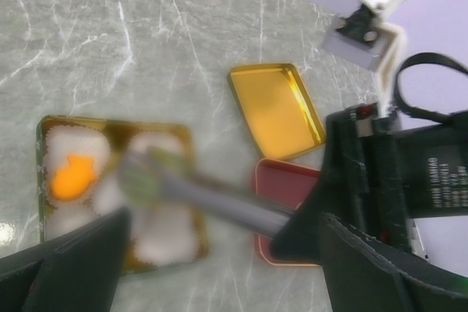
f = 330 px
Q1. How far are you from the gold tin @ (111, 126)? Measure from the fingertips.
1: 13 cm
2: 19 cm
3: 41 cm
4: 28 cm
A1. 4

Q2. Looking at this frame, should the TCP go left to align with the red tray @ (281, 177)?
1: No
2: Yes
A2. 1

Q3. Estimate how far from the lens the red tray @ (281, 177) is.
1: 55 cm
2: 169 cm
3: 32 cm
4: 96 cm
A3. 1

